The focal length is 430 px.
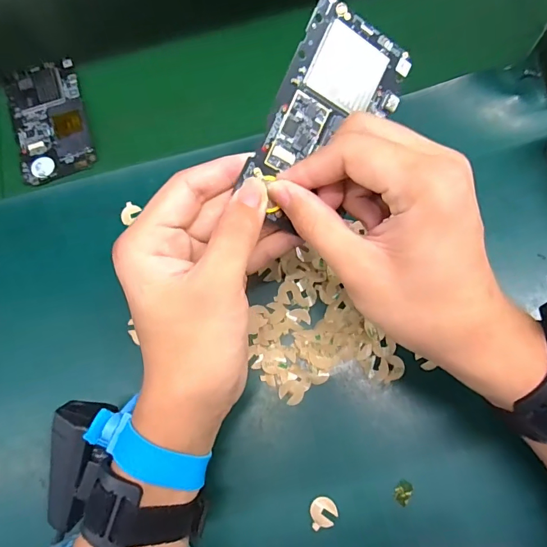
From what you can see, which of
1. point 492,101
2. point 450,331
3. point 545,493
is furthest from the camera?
point 492,101

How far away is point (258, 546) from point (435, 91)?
362mm

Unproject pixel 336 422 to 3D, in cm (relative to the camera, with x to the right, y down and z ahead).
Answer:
(4.4, 10.3, 29.7)

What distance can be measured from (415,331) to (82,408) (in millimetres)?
203

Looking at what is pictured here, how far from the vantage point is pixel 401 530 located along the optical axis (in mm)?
271

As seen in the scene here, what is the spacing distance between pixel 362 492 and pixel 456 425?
3.03 inches

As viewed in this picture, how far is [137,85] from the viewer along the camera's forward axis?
0.404 meters

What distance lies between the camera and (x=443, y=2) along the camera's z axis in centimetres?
46.1

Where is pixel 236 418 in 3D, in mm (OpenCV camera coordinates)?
(-25, 101, 297)

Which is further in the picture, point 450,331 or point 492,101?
point 492,101

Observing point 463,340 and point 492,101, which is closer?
point 463,340

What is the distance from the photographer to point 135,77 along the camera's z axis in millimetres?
409

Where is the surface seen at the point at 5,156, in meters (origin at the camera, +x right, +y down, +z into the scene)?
(-0.237, -0.103, 0.384)

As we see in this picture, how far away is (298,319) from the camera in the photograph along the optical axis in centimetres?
31.7

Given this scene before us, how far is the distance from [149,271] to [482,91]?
30.2cm

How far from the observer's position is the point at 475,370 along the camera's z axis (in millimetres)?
212

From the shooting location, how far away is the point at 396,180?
18.9 centimetres

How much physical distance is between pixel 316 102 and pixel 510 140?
0.190 m

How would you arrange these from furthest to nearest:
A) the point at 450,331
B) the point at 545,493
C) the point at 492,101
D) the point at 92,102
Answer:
the point at 92,102
the point at 492,101
the point at 545,493
the point at 450,331

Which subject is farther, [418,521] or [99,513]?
[418,521]

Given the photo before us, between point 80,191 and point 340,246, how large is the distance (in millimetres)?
246

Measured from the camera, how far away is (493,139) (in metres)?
0.345

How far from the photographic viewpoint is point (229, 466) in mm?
287
